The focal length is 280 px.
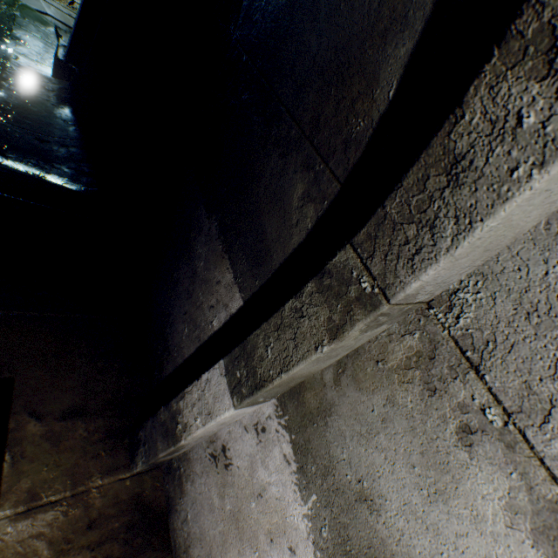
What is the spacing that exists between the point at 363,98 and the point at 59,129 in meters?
5.54

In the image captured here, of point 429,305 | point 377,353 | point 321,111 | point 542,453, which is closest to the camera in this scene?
point 542,453

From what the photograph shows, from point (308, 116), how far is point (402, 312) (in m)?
1.13

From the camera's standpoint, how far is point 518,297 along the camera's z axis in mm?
754

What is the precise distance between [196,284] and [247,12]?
201 cm

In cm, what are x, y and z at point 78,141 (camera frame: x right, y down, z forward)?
(-329, -226, 458)

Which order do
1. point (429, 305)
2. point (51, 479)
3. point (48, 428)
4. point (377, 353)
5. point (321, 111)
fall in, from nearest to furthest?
point (429, 305) → point (377, 353) → point (321, 111) → point (51, 479) → point (48, 428)

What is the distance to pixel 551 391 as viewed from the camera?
0.71 m

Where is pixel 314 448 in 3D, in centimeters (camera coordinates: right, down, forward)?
(16, 77, 126)

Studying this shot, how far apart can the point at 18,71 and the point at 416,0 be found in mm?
7063

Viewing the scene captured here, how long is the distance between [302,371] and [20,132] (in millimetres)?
5568

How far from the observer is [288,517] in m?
1.31

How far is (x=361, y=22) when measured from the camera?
1.13m

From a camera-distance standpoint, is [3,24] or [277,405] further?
[3,24]

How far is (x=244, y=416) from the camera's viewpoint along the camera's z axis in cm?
160

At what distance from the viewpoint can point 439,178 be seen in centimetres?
70

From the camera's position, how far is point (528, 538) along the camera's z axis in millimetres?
735

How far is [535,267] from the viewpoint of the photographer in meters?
0.72

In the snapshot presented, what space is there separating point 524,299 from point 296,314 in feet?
2.34

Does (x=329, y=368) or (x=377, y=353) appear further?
(x=329, y=368)

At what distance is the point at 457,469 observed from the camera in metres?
0.87

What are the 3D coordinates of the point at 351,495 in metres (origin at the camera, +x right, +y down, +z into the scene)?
(0.29, 0.86, 1.11)

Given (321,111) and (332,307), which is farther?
(321,111)
